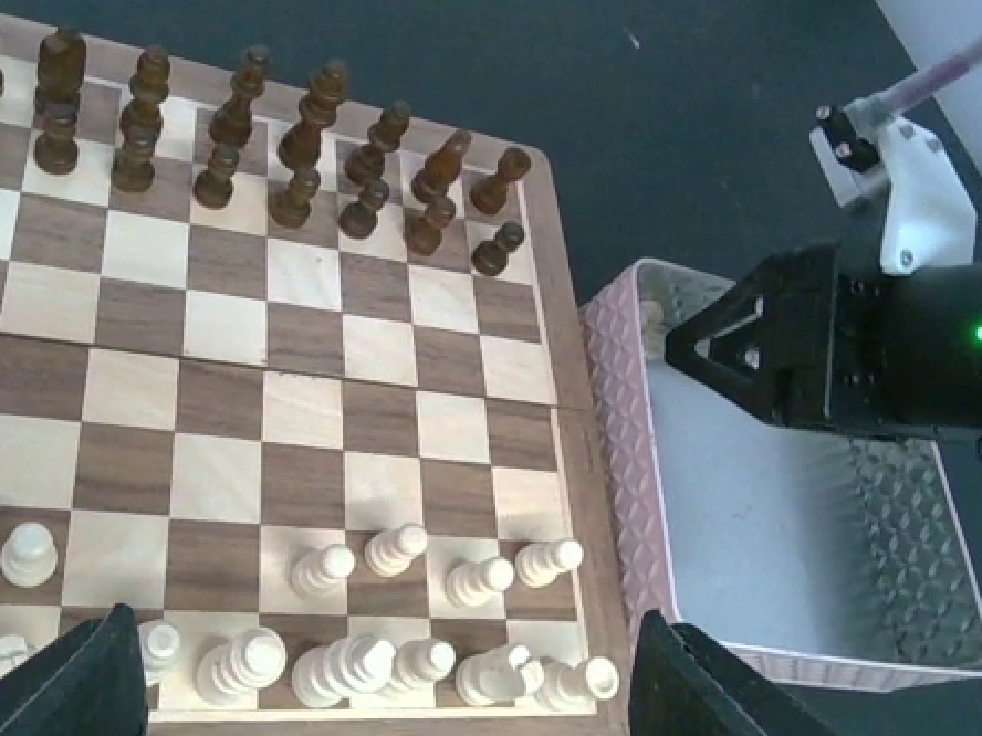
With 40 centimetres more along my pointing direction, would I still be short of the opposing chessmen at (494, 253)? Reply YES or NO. NO
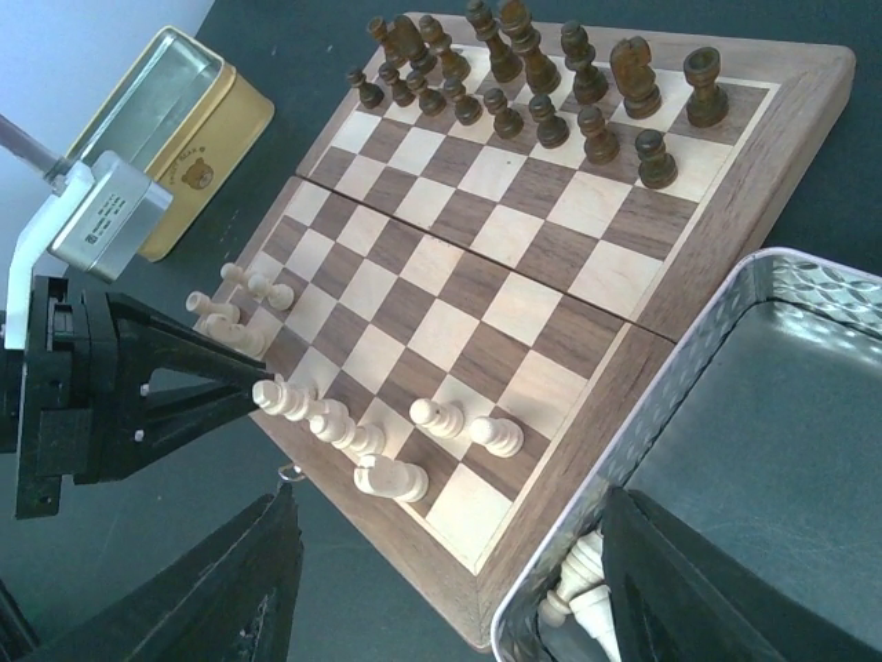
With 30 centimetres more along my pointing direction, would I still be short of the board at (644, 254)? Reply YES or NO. NO
